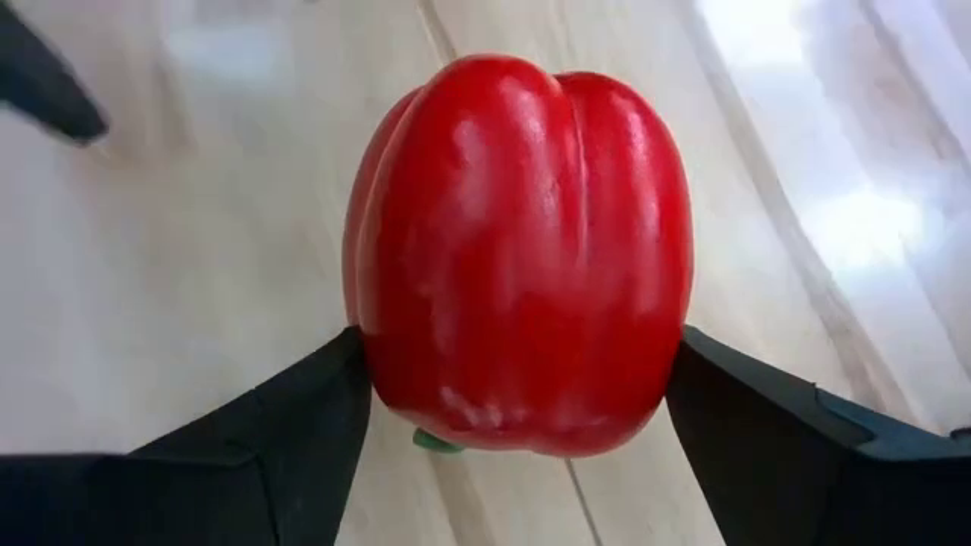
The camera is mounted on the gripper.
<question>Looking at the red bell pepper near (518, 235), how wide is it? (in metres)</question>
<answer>About 0.069 m, judging by the image.</answer>
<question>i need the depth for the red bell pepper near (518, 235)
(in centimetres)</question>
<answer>Around 8.0 cm.</answer>
